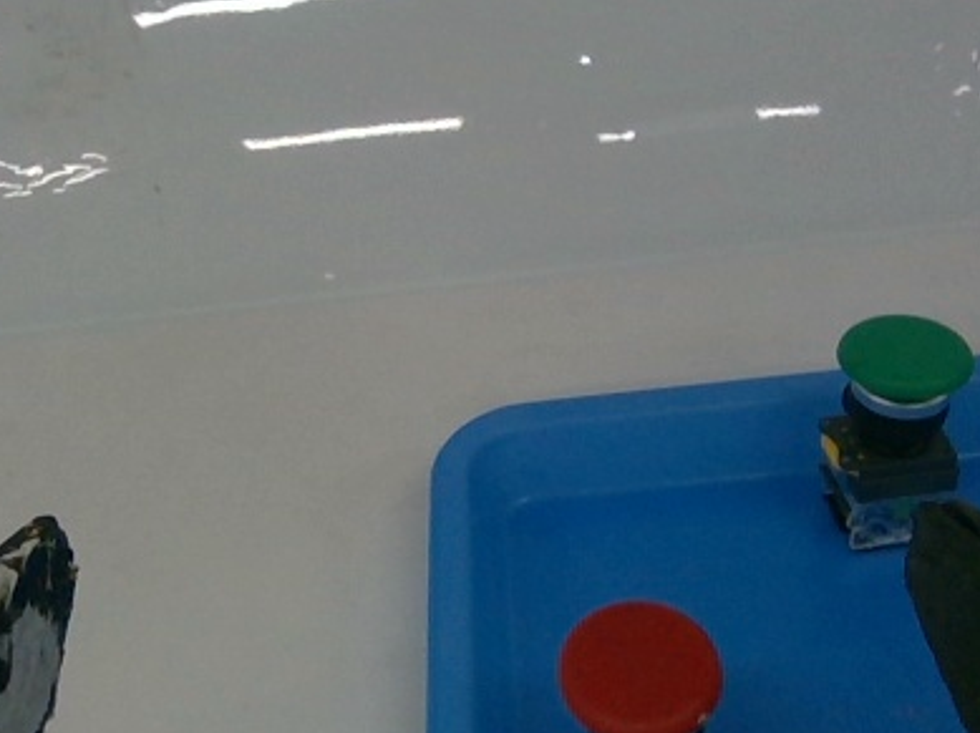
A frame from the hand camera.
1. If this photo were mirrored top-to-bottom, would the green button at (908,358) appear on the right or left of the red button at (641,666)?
right
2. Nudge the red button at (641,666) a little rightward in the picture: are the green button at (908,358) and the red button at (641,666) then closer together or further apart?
closer together
